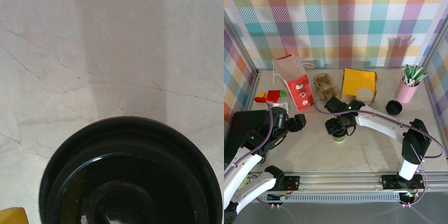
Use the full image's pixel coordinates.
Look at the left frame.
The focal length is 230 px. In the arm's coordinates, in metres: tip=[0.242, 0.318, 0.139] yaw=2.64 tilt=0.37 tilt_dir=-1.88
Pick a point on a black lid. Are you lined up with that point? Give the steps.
Black lid: at (130, 196)
Where the gripper would land: (126, 212)
Gap right in the image ≈ 0.001 m
Gap up in the image ≈ 0.008 m
Image right, in the arm's axes = (cos(yaw), sin(yaw)) = (cos(2.64), sin(2.64)) = (-0.877, 0.481)
Image up, in the arm's axes = (-sin(yaw), cos(yaw)) = (-0.481, -0.877)
Move = gap right * image right + gap up * image up = 0.001 * (-0.877, 0.481) + 0.008 * (-0.481, -0.877) = (-0.005, -0.007) m
New position = tip + move = (0.242, 0.318) + (-0.005, -0.007) = (0.237, 0.311) m
Distance to move = sqrt((-0.005)^2 + (-0.007)^2) = 0.009 m
Lined up (within 0.02 m)? 0.009 < 0.02, so yes
